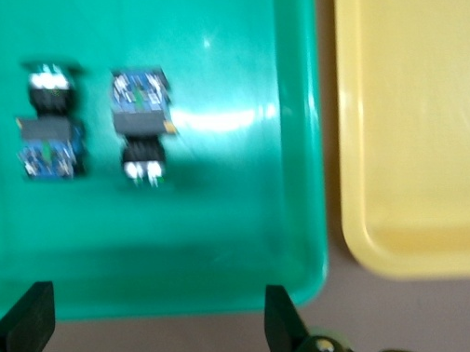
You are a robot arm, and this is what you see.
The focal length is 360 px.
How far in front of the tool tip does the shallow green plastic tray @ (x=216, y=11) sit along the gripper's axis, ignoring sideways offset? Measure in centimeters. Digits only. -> 10.3
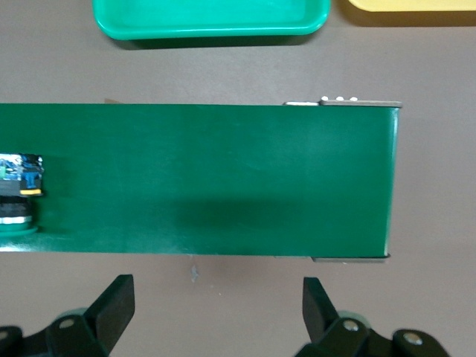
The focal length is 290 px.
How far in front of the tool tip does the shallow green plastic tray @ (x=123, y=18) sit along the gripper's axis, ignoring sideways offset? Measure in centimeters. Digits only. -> 19.1
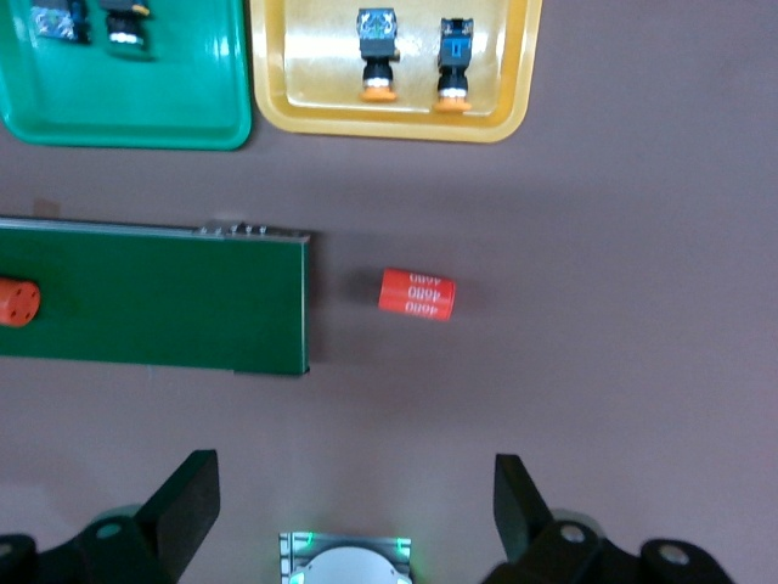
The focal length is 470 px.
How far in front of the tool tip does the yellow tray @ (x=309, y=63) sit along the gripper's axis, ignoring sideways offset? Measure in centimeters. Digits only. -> 33.9
